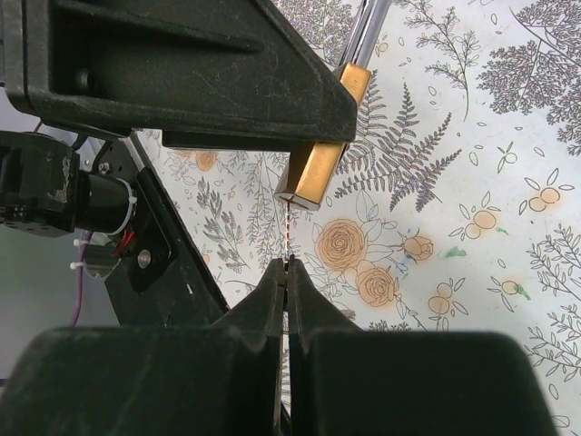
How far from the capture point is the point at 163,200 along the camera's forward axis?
0.389 m

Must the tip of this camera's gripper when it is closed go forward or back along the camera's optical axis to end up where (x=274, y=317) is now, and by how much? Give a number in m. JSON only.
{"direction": "back", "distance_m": 0.061}

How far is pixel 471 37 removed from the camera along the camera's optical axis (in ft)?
0.805

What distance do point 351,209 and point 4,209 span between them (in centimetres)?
27.8

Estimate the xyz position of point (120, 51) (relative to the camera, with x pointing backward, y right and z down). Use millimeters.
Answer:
(-93, -45, -45)

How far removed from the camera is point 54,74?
0.081 meters

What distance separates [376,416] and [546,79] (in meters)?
0.262

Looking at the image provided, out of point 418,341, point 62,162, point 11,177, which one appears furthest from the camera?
point 62,162

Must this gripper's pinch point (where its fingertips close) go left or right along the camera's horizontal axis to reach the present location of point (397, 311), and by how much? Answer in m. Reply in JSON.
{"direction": "right", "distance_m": 0.073}

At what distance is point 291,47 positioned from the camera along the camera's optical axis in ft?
0.328

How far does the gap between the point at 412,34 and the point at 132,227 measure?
0.333 m

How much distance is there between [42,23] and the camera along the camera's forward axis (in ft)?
0.256

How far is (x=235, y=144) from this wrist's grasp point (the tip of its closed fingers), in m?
0.062

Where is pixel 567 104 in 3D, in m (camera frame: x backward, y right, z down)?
(-0.210, 0.165, -0.070)

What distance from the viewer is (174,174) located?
384mm

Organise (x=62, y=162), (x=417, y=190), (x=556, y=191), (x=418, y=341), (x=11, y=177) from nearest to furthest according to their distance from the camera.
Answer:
(x=418, y=341), (x=556, y=191), (x=417, y=190), (x=11, y=177), (x=62, y=162)

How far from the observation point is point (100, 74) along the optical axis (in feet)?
0.306

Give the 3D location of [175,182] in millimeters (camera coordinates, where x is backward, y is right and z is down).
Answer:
(-381, -123, -43)

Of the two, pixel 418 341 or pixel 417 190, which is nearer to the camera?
pixel 418 341

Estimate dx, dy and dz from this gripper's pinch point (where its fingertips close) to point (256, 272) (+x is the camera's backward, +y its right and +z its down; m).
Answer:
(-0.156, -0.028, 0.024)

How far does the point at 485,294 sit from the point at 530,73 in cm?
14.2

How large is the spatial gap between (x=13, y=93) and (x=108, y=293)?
380mm

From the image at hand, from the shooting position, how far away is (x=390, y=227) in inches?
9.93

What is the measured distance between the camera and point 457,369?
33 mm

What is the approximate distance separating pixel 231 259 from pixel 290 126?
23.4 cm

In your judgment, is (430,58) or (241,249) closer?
(430,58)
